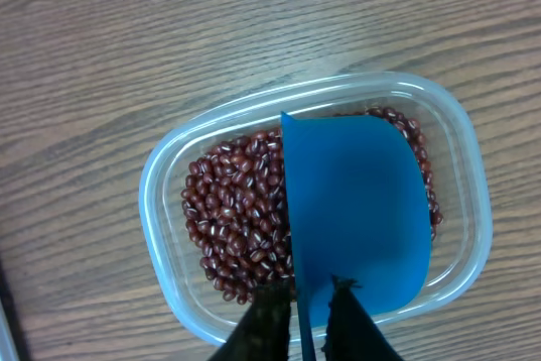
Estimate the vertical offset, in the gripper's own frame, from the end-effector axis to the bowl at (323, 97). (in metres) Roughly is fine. up 0.04
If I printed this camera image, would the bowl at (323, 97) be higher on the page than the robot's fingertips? yes
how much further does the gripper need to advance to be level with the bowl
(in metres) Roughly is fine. 0.08
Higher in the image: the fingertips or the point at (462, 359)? the fingertips
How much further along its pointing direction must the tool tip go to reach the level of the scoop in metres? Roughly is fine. 0.03
